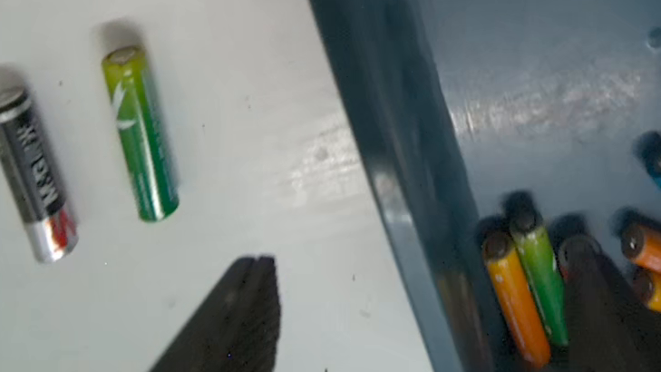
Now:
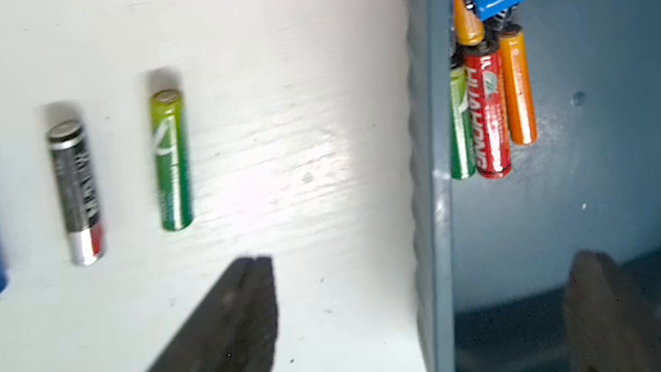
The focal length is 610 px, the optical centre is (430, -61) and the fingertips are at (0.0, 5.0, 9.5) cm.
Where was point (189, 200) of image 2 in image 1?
[170, 182]
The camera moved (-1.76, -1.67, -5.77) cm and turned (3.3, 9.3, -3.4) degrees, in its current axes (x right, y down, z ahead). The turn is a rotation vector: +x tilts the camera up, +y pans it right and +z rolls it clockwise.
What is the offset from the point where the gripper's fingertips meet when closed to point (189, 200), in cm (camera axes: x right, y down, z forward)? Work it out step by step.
In image 1: (170, 182)
Lens distortion: small
Corrected for the turn = (170, 182) rotated by (-3.3, -9.3, 3.4) degrees = (17, 228)
Parallax in x = 17 - 189 = -172 px
Pixels from centre = 17 - 430 = -413 px
Depth = (focal length × move right - pixels from centre × move ahead) / parallax = (610 × (-1.76) - (-413) × (-5.77)) / (-172) = (-1073.6 - 2383.01) / (-172) = -3456.61 / (-172) = 20.1 cm
Right of the camera ≈ -7.9 cm
Down from the camera ≈ 8.0 cm
From the fingertips = (right, down, depth) - fingertips = (-7.9, 8.0, 20.1) - (0.0, 5.0, 9.5) = (-7.9, 3.0, 10.6) cm
Between the fingers? no
